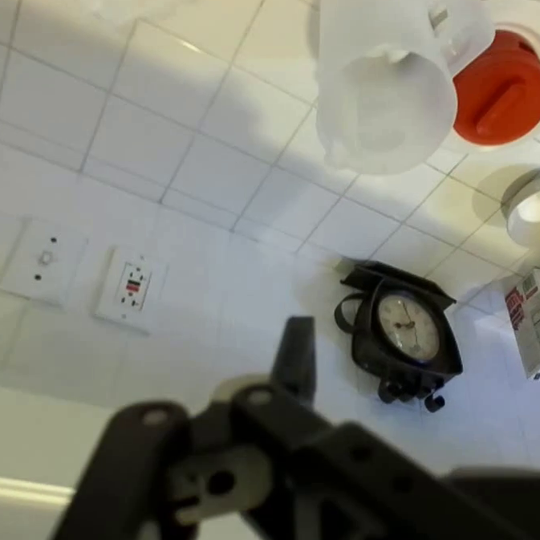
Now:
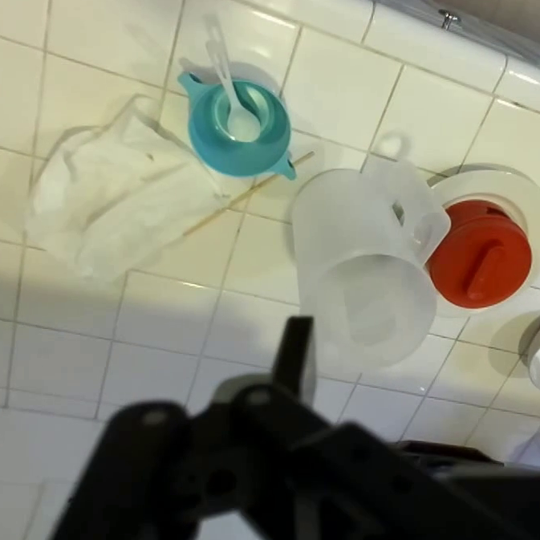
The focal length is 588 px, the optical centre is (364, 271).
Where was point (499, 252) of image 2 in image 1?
[520, 91]
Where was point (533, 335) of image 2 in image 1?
[520, 188]
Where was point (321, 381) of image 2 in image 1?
[309, 185]
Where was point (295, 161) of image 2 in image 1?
out of view
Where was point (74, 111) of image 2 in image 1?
out of view
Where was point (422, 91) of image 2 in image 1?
out of view
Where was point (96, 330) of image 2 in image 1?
[94, 78]
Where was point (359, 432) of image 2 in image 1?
on the gripper
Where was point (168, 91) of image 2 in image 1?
out of view
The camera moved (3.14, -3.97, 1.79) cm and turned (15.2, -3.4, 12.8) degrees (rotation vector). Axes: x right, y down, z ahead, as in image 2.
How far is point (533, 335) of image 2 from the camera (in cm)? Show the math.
Same point in image 1: (520, 188)
Lens distortion: small
Without the rotation = (520, 188) rotated by (-15.2, 3.4, -12.8) degrees = (551, 307)
Disparity in y = 307 − 335 = -28 px
Pixels from centre = 307 − 271 = 36 px
Depth = (focal length × move down − pixels from centre × move ahead) ÷ disparity = (588 × (-3.97) − 36 × 1.79) ÷ (-28) = (-2334.36 − 64.44) ÷ (-28) = -2398.8 ÷ (-28) = 85.7 cm
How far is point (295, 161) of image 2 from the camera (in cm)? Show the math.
Same point in image 1: out of view, so can't triangulate
Depth ≈ 65.3 cm
